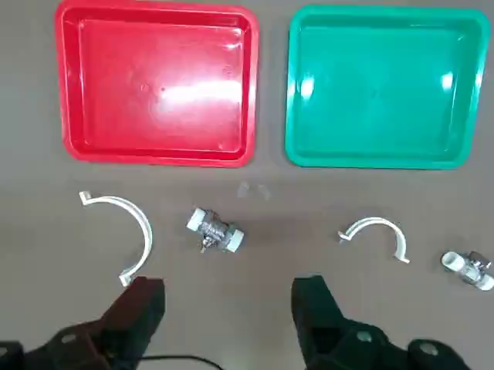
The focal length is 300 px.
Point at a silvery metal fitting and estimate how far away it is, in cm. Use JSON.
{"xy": [215, 229], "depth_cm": 53.5}
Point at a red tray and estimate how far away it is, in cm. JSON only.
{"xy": [69, 115], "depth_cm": 51.5}
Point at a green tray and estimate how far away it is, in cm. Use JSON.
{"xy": [297, 93], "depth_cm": 52.0}
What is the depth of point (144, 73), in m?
0.524
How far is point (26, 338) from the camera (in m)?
0.622
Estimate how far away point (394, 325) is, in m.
0.626
